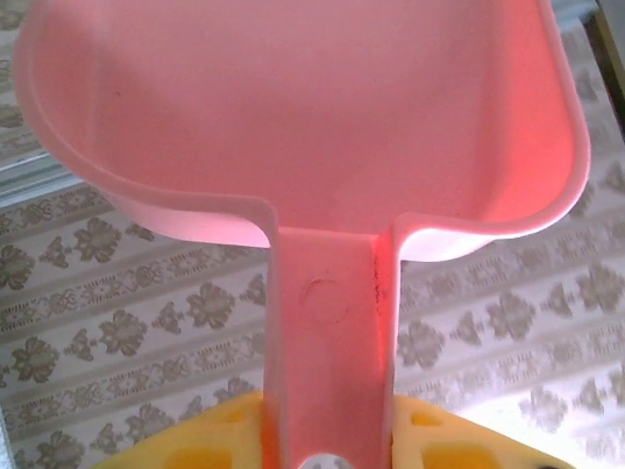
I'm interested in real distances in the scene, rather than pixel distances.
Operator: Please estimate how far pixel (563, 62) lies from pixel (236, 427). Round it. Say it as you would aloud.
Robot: Thirteen centimetres
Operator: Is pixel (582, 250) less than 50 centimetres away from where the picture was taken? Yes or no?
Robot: No
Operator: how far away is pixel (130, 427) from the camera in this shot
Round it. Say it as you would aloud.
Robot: Sixty-four centimetres
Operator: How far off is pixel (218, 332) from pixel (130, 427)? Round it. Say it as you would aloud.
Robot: Nineteen centimetres
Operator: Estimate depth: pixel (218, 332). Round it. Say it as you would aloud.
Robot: Sixty-five centimetres
